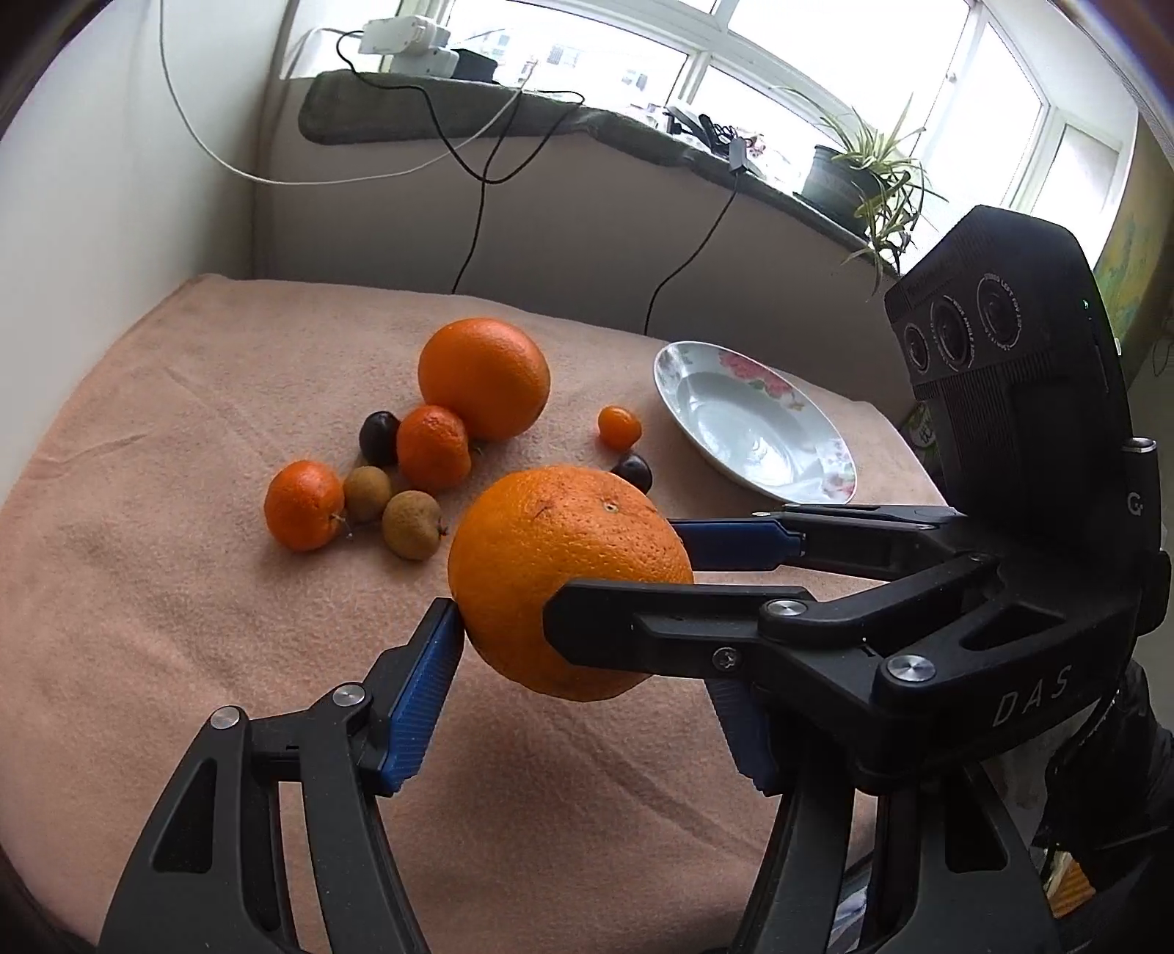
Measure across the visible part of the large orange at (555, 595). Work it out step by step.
Real span ≈ 6.1 cm
Edge pixels: (515, 680), (613, 474)
Apparent span = √((613 - 515)² + (680 - 474)²) = 228 px
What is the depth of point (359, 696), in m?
0.072
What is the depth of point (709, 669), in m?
0.073
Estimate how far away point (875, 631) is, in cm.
6.2
